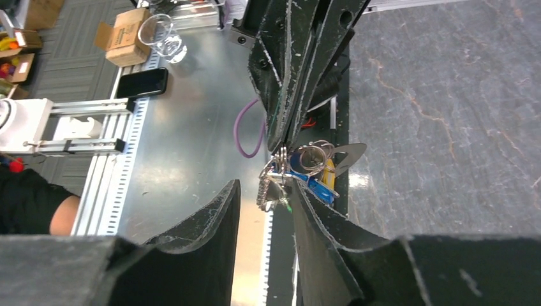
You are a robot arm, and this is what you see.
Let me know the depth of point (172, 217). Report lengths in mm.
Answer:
About 583 millimeters.
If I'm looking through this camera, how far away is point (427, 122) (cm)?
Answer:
About 51.9 centimeters.
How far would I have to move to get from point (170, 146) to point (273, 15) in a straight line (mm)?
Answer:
About 528 millimeters.
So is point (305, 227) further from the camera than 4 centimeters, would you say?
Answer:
Yes.
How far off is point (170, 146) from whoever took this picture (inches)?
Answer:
About 25.2 inches.
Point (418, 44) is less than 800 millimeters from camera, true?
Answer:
Yes.
